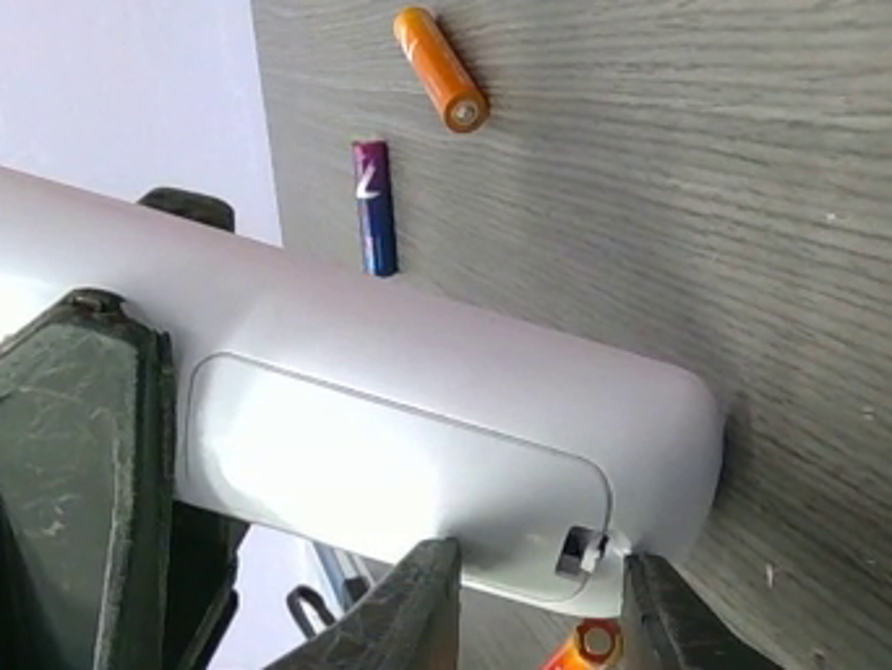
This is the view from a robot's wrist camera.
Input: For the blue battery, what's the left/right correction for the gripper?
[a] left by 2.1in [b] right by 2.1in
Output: a
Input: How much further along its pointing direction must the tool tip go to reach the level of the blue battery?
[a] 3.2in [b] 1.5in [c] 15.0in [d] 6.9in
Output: d
